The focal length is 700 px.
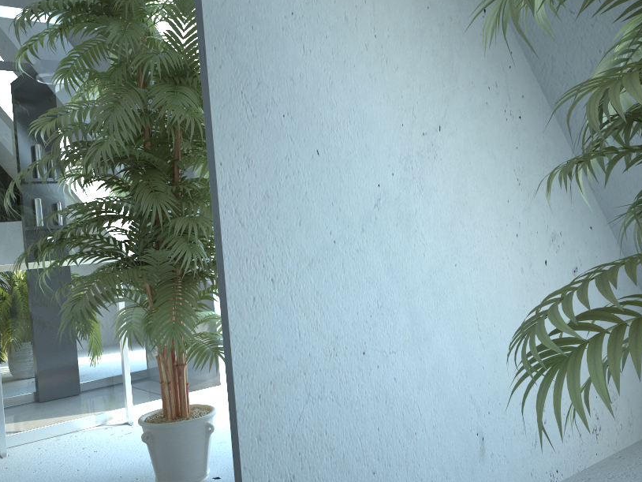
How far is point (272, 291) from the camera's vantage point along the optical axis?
5.32ft

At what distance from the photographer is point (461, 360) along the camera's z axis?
201 cm

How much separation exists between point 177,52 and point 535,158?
128 centimetres

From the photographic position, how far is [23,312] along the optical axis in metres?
1.30

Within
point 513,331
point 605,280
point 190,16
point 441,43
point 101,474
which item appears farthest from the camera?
point 513,331

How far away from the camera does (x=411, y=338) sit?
6.20ft

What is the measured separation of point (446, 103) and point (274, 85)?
1.99ft

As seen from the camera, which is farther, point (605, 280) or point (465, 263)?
point (465, 263)

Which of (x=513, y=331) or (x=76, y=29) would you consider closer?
(x=76, y=29)

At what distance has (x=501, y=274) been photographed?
214cm

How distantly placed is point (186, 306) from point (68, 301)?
248 millimetres

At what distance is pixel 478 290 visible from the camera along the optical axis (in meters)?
2.07

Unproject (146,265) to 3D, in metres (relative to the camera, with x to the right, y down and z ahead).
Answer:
(-0.36, 0.05, 1.45)

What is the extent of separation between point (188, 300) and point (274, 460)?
42cm

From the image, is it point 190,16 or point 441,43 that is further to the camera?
point 441,43

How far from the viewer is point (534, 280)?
225cm

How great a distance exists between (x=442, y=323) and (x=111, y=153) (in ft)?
3.37

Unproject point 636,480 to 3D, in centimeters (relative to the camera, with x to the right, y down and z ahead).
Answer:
(102, 77, 223)

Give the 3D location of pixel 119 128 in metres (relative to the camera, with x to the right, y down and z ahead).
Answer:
(-0.41, -0.23, 1.43)

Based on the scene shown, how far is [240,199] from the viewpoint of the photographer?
62.2 inches

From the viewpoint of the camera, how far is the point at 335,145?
176cm

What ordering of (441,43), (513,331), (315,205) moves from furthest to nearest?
1. (513,331)
2. (441,43)
3. (315,205)

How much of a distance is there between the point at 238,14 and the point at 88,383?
34.0 inches
